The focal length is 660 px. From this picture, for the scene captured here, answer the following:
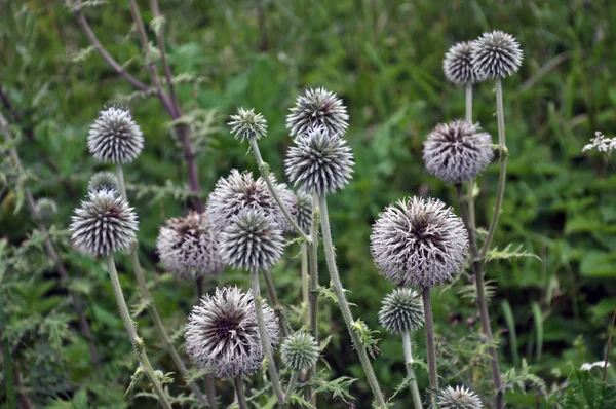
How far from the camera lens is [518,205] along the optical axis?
16.9 ft

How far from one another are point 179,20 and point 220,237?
4179 mm

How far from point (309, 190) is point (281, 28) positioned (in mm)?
4951

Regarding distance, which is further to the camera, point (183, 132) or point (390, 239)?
point (183, 132)

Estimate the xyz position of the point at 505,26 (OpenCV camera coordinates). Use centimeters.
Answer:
(181, -163, 605)

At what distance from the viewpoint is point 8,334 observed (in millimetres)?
3189

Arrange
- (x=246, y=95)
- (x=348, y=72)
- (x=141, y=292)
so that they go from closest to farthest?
(x=141, y=292) → (x=246, y=95) → (x=348, y=72)

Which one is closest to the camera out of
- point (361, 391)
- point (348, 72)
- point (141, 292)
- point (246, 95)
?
point (141, 292)

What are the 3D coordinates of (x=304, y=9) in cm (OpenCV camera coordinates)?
(-4, -199, 675)

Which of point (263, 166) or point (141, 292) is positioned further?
point (141, 292)

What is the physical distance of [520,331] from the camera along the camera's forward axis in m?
4.45

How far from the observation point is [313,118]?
2.48 meters

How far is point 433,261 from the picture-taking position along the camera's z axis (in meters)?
2.28

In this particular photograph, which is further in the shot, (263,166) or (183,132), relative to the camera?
(183,132)

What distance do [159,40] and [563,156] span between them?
3.22m

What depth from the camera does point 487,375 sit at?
3359 millimetres

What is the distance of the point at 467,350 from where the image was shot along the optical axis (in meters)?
2.86

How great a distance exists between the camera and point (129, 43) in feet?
20.6

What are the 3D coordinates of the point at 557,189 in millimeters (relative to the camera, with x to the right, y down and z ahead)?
(1867, -111, 4922)

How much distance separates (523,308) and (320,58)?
10.4ft

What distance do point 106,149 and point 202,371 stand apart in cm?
107

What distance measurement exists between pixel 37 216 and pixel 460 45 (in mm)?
2634

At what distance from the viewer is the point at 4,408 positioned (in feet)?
10.8
